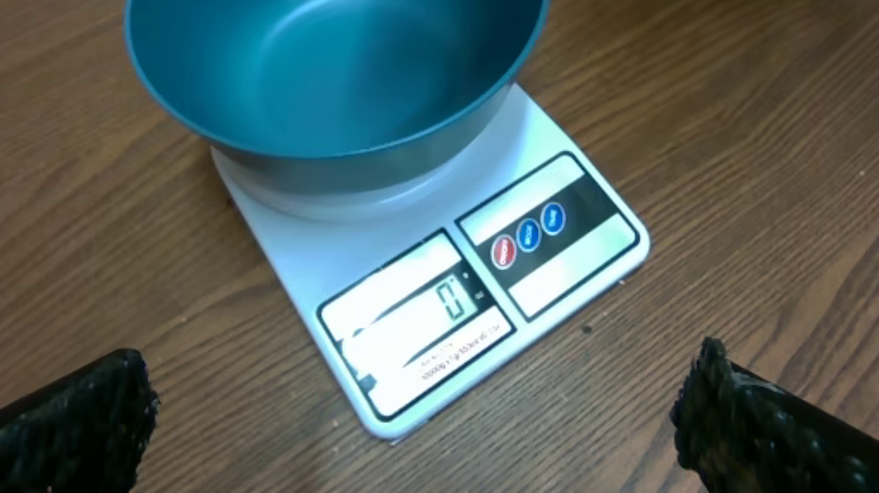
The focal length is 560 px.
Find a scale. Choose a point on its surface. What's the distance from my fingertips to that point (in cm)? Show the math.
Where the fingertips would meet: pixel (421, 383), depth ≈ 9.5 cm
Scale: pixel (434, 268), depth ≈ 24.8 cm
Forward = object depth - fingertip depth = 24.8 - 9.5 = 15.3 cm
Right of the fingertips ≈ 0.4 cm
Down from the fingertips ≈ 0.3 cm
Total distance = sqrt(forward^2 + right^2 + down^2) = sqrt(15.3^2 + 0.4^2 + 0.3^2) = 15.3 cm
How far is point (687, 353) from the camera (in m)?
0.25
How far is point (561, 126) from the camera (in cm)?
30.5
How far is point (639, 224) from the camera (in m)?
0.26
